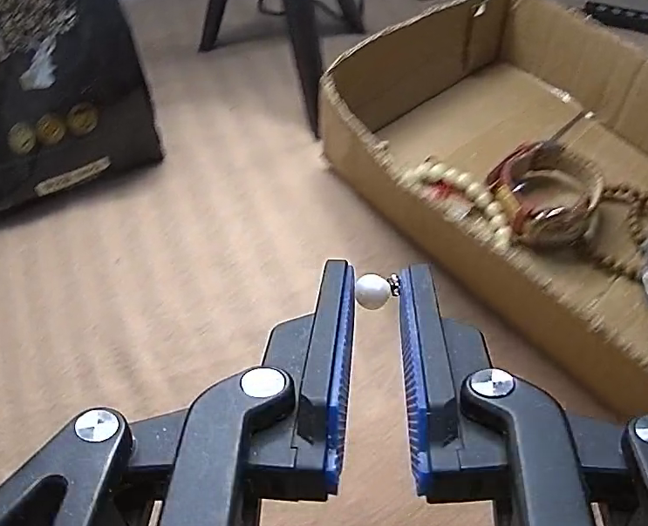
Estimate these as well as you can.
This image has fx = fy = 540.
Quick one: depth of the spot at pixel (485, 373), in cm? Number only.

8

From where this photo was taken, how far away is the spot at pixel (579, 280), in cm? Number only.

25

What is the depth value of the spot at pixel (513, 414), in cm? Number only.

8

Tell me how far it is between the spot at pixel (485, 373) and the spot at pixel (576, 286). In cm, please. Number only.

19

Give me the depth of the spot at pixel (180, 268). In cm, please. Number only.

27

